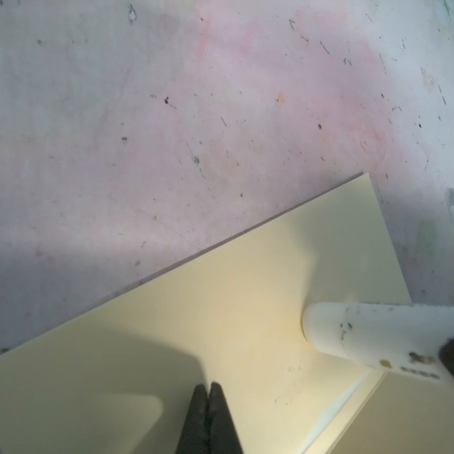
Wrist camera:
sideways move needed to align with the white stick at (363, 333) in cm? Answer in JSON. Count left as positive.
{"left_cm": -6.5}
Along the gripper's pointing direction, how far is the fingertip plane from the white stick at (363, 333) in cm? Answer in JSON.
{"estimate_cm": 1.5}
